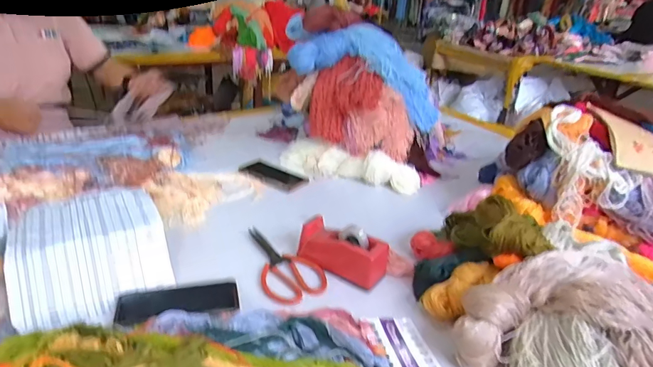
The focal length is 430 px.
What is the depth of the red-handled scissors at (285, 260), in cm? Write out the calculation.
Opposite edges: (249, 234), (327, 281)
Physical size across the view ≈ 15.8 cm
Size in pixels = √((327 - 249)² + (281 - 234)²) = 91 px
Depth = focal length × physical size / size in pixels = 430 × 15.8 / 91 = 74.7 cm
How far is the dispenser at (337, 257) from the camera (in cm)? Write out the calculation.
Opposite edges: (300, 232), (386, 271)
Physical size across the view ≈ 15.7 cm
Size in pixels = √((386 - 300)² + (271 - 232)²) = 94 px
Depth = focal length × physical size / size in pixels = 430 × 15.7 / 94 = 71.8 cm
